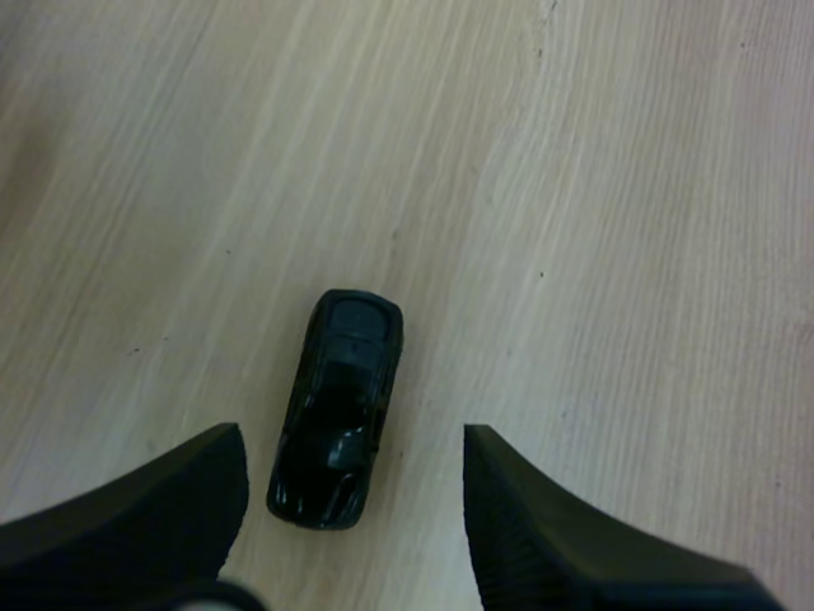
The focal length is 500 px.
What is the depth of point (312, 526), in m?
0.13
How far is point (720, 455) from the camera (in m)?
0.17
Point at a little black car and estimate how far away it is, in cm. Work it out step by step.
Location: (335, 409)
Endpoints: (308, 527), (365, 292)
Size in pixels = sqrt((365 - 308)^2 + (527 - 292)^2) = 242 px
Real size: about 6.6 cm
Depth = focal length * real size / size in pixels = 500 * 6.6 / 242 = 13.6 cm
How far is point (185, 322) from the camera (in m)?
0.15
